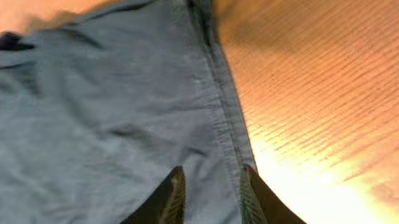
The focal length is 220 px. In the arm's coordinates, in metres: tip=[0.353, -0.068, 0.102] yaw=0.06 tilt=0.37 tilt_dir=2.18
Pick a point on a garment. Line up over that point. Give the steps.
Garment: at (114, 104)
Spot straight below the gripper: (235, 126)
Offset right in the image ≈ -0.127 m
Offset up in the image ≈ 0.018 m
Image right, in the arm's axes = (cos(yaw), sin(yaw)) = (cos(0.06), sin(0.06)) = (0.998, 0.060)
Image up, in the arm's axes = (-sin(yaw), cos(yaw)) = (-0.060, 0.998)
Move = offset right · image right + offset up · image up = -0.127 · (0.998, 0.060) + 0.018 · (-0.060, 0.998) = (-0.128, 0.010) m
Target = tip + move = (0.353, -0.068) + (-0.128, 0.010) = (0.225, -0.058) m
Length of the move = √((-0.128)² + 0.010²) = 0.128 m
Lined up already (within 0.02 m)? 0.128 ≥ 0.02, so no
